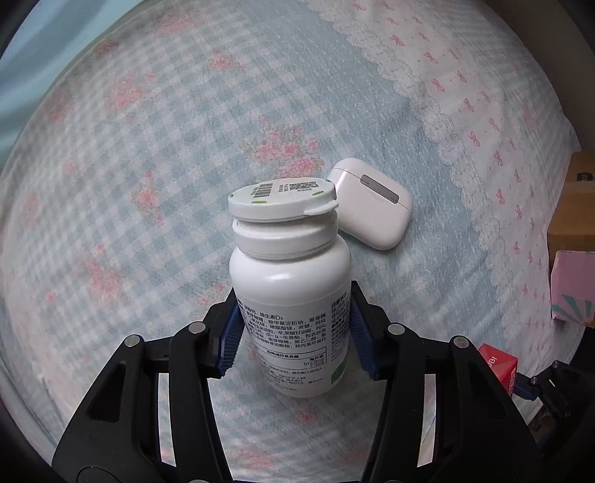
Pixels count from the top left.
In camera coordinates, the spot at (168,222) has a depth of 0.133m.
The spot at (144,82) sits 0.133m from the camera.
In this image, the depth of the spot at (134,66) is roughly 0.132m.
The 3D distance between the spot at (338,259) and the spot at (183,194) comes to 0.110m.
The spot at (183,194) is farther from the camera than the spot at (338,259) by 0.056m.
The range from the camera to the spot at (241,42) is 0.142m.
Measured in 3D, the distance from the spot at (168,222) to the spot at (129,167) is 0.057m.
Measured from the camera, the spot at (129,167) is 0.131m away.
